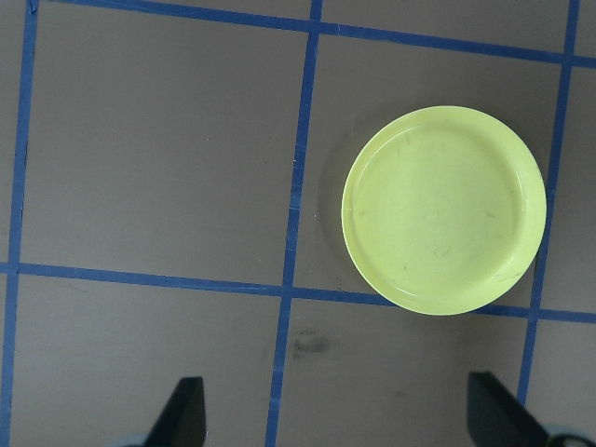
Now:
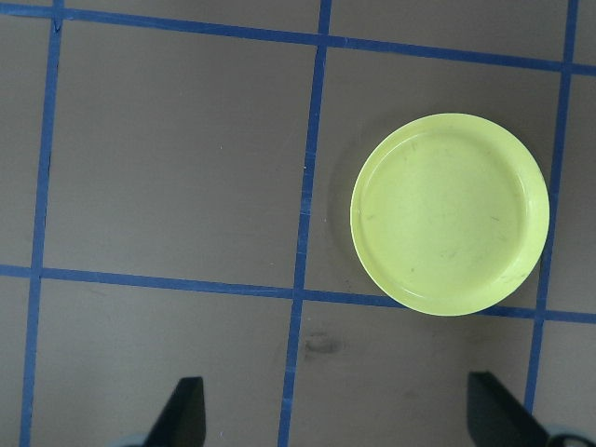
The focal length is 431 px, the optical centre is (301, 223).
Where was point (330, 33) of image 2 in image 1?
[322, 20]
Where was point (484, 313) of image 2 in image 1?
[478, 312]
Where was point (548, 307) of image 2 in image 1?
[542, 306]
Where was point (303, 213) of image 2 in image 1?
[292, 208]
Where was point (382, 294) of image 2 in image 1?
[373, 292]
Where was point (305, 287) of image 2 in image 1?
[295, 284]
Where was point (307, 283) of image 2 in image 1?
[296, 280]
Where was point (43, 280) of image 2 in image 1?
[21, 276]
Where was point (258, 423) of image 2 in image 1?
[245, 423]
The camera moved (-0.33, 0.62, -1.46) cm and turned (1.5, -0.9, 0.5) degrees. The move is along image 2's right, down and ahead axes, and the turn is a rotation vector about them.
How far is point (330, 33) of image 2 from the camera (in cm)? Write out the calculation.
Same point in image 1: (322, 20)
Lens distortion: small
Corrected for the turn = (322, 20) rotated by (-1.5, 0.9, -0.5) degrees = (327, 33)
Shift in x = 327 - 330 = -3 px, too small to triangulate
Estimated depth ≈ 39.5 cm
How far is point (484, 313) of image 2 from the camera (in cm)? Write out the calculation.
Same point in image 1: (478, 312)
Lens distortion: small
Corrected for the turn = (478, 312) rotated by (-1.5, 0.9, -0.5) degrees = (488, 323)
Shift in y = 323 - 313 = 10 px
Pixels from centre = 323 - 223 = 100 px
Depth = (focal length · move down - pixels from centre · move ahead) / shift = (431 · 0.62 - 100 · (-1.46)) / 10 = (267.22 - (-146)) / 10 = 413.22 / 10 = 41.3 cm
